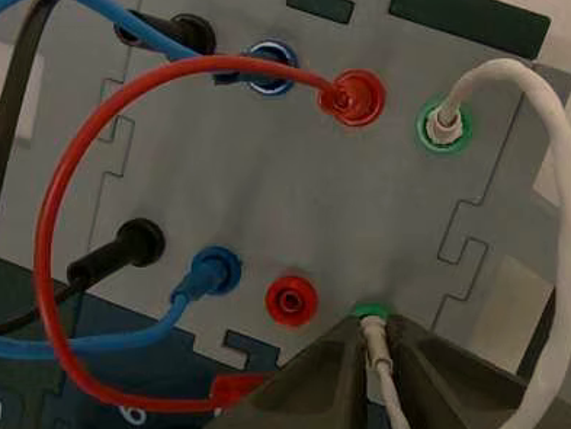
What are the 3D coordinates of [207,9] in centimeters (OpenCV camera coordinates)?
(-1.9, -5.1, 15.8)

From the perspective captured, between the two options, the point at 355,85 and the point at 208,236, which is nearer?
the point at 355,85

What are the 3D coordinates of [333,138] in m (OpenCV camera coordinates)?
(0.012, -0.019, 0.156)

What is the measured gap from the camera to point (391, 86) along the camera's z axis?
0.150 meters

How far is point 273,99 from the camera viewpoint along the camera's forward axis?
15.8cm

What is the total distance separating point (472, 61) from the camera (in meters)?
0.144

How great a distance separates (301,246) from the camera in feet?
0.538

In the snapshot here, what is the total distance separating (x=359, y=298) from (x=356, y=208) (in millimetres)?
24

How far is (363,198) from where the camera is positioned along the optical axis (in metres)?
0.157

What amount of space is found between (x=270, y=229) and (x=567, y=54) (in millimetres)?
130

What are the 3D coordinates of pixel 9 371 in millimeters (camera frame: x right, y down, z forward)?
(-85, 49, 199)

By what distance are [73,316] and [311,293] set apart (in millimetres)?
74

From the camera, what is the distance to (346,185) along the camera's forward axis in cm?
15.8

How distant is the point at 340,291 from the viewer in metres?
0.164

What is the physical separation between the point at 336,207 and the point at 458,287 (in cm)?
3.8

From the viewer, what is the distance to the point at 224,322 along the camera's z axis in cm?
17.5

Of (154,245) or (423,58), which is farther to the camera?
(154,245)

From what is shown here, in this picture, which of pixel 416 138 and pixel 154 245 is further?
pixel 154 245

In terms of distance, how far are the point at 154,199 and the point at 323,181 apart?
1.87 inches

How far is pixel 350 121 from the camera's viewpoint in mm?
150

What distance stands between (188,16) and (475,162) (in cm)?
8.0
